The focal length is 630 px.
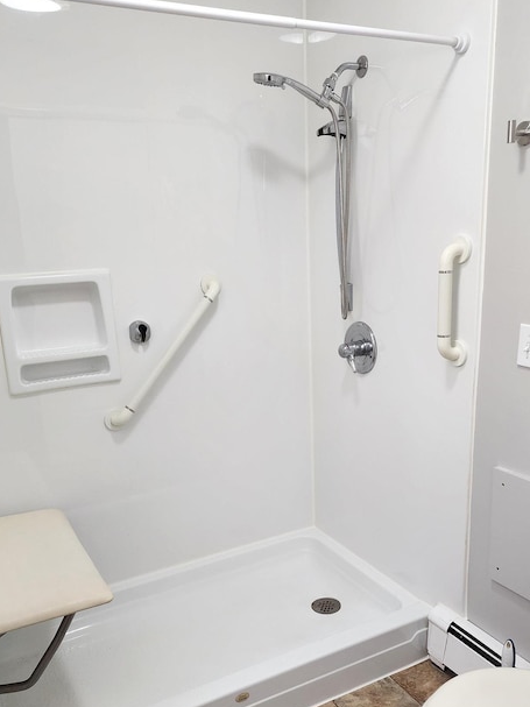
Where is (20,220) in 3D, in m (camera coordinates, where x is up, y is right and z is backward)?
(0.41, -0.76, -2.03)

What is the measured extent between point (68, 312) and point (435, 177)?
1247 mm

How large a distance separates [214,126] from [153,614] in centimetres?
177

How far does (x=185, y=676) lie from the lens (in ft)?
6.45

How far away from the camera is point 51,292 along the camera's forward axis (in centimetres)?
212

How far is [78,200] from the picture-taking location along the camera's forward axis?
2101mm

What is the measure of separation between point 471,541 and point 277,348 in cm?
106

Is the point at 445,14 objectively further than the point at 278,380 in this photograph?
No

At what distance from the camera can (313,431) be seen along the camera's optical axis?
8.72 feet

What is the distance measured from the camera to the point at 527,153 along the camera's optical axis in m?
1.58

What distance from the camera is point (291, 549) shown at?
2626 millimetres

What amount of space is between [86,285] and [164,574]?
3.70 ft

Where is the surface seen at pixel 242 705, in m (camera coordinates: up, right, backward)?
(-1.00, -0.06, -1.73)

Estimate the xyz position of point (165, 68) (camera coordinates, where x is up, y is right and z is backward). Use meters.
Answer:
(0.94, -0.33, -2.17)

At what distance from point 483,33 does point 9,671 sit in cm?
233

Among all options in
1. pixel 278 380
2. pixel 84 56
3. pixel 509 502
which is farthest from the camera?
pixel 278 380

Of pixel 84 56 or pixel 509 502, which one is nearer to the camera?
pixel 509 502

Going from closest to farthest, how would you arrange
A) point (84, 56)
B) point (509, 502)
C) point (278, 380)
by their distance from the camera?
point (509, 502)
point (84, 56)
point (278, 380)

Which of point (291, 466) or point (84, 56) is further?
point (291, 466)

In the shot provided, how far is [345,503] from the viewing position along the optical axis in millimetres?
2511

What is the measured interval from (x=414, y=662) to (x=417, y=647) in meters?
0.06

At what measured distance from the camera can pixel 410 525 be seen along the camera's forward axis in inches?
84.3

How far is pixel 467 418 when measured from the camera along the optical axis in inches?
72.7
